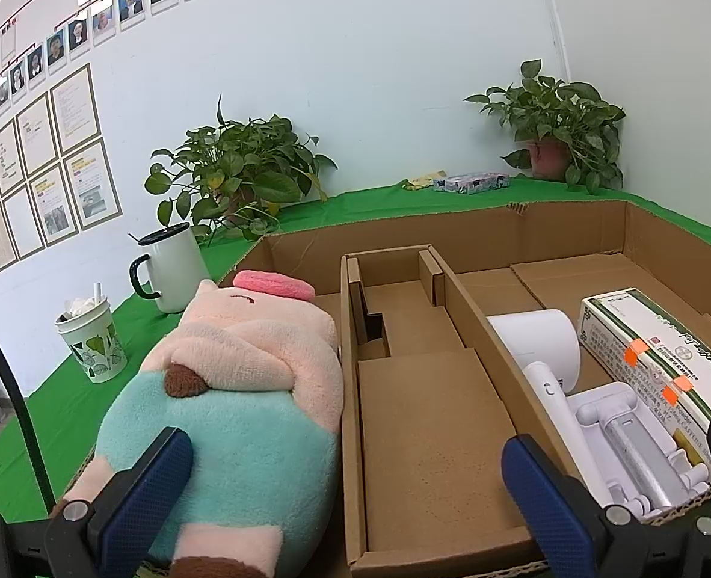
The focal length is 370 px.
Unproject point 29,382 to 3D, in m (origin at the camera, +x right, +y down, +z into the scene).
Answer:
(-1.941, 0.496, 1.530)

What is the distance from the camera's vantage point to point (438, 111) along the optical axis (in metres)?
1.050

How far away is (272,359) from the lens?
138 millimetres

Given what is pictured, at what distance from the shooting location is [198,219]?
2.603 ft

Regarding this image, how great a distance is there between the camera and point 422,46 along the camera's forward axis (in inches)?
38.06

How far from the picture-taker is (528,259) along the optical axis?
1.284 feet

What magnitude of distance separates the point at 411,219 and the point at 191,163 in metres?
0.803

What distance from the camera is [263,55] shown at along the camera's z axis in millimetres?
983

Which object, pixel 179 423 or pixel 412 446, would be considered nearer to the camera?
pixel 179 423

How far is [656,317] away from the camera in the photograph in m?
0.191

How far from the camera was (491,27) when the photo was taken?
3.022ft

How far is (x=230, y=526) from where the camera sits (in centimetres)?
8.2

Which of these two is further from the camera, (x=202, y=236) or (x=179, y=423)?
(x=202, y=236)

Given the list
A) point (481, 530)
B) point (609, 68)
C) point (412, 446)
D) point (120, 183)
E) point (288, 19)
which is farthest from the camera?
point (120, 183)

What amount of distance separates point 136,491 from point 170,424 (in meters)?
0.040

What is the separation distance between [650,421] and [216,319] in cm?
22.9

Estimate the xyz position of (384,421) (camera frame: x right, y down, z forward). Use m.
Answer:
(0.013, 0.058, 0.156)

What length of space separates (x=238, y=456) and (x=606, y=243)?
1.491 ft

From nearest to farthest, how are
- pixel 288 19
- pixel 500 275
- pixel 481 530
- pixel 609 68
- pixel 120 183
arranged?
pixel 481 530
pixel 500 275
pixel 609 68
pixel 288 19
pixel 120 183

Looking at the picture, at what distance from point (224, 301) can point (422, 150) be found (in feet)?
3.484

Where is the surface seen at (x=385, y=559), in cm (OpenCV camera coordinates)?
(0.8, 7.0, 7.8)

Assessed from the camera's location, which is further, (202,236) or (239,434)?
(202,236)

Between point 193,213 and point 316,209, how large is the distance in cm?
31.5
